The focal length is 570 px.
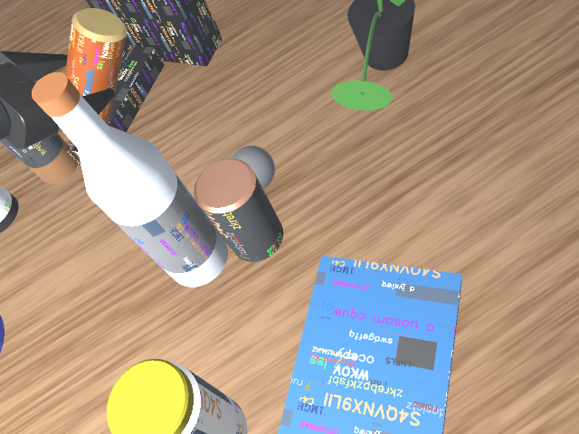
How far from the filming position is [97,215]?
0.75m

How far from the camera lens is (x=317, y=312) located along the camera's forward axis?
1.915 ft

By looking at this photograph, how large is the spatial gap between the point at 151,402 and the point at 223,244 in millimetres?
246

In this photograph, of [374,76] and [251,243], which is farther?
[374,76]

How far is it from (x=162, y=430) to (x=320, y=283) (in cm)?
23.1

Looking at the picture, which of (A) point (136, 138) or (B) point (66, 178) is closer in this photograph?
(A) point (136, 138)

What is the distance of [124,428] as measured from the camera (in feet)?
1.44

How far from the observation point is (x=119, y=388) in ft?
1.50

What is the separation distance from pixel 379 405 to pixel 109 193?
1.023 ft

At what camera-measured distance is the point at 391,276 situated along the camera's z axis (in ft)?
1.92

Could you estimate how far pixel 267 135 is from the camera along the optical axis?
74.9cm

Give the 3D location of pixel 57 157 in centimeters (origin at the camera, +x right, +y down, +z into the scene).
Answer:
(-31.4, -8.0, 76.7)

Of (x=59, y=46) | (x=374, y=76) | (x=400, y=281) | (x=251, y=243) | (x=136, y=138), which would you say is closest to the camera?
(x=136, y=138)

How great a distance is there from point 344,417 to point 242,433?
0.10m

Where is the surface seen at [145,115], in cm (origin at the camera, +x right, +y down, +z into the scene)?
(-20.9, -14.8, 82.2)

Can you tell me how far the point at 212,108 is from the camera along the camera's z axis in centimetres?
79.7

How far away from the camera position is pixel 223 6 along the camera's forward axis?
2.957 ft
